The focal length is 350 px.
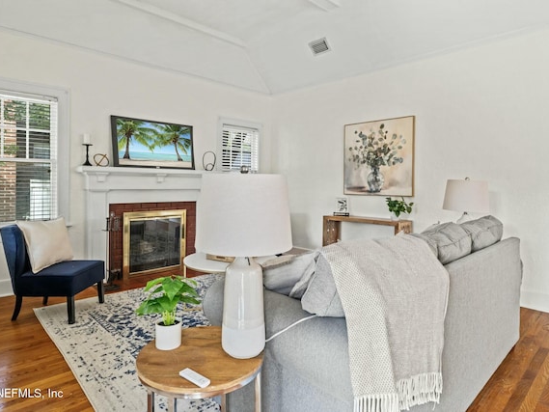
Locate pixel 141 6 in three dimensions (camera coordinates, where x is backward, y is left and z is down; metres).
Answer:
(-3.91, 1.52, -2.27)

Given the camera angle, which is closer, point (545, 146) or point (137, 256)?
point (545, 146)

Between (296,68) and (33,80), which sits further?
(296,68)

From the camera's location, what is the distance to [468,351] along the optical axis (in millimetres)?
1731

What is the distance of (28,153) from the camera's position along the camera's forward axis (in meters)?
3.66

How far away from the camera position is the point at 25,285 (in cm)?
282

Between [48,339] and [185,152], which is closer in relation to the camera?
[48,339]

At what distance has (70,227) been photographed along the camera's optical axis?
13.0 feet

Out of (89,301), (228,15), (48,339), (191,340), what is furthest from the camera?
(228,15)

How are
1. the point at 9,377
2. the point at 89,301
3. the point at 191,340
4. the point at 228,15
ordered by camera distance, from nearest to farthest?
1. the point at 191,340
2. the point at 9,377
3. the point at 89,301
4. the point at 228,15

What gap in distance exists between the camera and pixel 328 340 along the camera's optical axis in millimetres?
1221

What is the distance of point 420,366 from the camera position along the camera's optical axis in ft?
4.23

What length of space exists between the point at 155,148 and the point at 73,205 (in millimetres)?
1247

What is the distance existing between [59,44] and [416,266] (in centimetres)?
434

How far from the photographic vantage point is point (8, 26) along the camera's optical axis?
345cm

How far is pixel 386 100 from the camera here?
15.6ft

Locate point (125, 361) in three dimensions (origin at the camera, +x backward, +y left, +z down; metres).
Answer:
(-2.27, 0.98, 1.03)

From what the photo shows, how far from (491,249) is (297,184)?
3994mm

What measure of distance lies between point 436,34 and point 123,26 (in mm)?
3649

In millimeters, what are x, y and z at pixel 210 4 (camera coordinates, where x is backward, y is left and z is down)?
(-4055, 750, -2364)

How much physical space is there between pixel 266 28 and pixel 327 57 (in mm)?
939

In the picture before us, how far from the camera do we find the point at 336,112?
17.5ft

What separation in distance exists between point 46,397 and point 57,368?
323 millimetres
